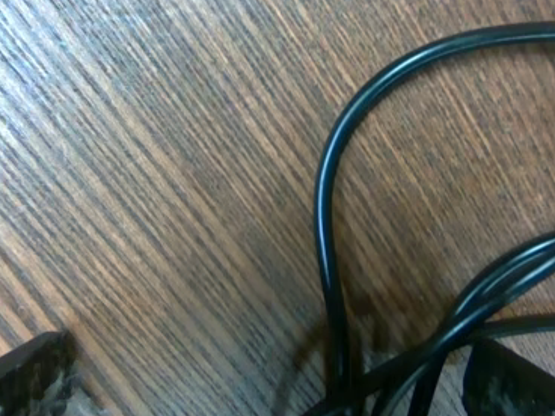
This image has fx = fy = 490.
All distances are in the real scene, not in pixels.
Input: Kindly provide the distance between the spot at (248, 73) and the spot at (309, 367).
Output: around 6 centimetres
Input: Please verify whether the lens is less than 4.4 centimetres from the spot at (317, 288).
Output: no
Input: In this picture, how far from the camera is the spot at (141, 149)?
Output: around 9 centimetres
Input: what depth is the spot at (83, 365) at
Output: around 10 centimetres
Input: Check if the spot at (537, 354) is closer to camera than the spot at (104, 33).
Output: no
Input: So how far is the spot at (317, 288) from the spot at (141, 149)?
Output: around 4 centimetres
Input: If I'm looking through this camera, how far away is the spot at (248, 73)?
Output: around 9 centimetres
